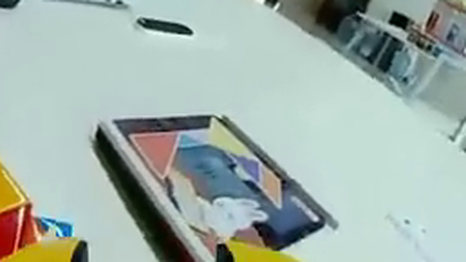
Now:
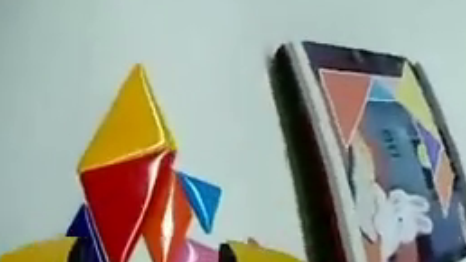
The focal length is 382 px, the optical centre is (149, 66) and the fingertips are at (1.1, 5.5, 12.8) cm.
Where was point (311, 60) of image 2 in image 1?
[122, 131]
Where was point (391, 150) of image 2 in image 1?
[208, 174]
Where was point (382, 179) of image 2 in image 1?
[203, 193]
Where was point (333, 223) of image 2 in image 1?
[169, 230]
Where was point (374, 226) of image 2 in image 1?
[205, 223]
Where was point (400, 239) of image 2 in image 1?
[235, 228]
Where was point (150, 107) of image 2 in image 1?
[7, 179]
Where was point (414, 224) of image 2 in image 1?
[247, 217]
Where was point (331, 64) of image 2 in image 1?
[140, 130]
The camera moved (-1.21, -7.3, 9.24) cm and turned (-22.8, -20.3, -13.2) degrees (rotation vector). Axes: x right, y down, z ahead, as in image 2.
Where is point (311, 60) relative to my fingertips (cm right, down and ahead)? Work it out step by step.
Same point in image 1: (122, 131)
Lens distortion: large, but it mostly cancels out here
With the camera's turn undone = (122, 131) rotated by (22.8, 20.3, 13.2) degrees = (265, -16)
Parallax in y = -16 − 60 = -76 px
Pixels from centre = -16 − 66 = -82 px
Depth = (focal length × move down − pixels from centre × move ahead) ÷ parallax = (382 × (-7.3) − (-82) × 9.24) ÷ (-76) = (-2788.6 − (-757.68)) ÷ (-76) = -2030.92 ÷ (-76) = 26.7 cm
Right of the camera ≈ 12.1 cm
Down from the camera ≈ -0.4 cm
From the fingertips = (right, down, depth) − fingertips = (12.1, -0.4, 26.7) − (1.1, 5.5, 12.8) = (11.0, -5.9, 13.9) cm
Is that point where the fingertips would close? no
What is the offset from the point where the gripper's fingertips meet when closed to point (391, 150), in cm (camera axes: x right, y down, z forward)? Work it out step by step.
Same point in image 1: (208, 174)
Lens distortion: too large to triangulate
Depth by eye ≈ 23.9 cm
Right of the camera ≈ 18.1 cm
Down from the camera ≈ 6.3 cm
From the fingertips = (right, down, depth) − fingertips = (18.1, 6.3, 23.9) − (1.1, 5.5, 12.8) = (17.0, 0.8, 11.1) cm
Is that point where the fingertips would close? no
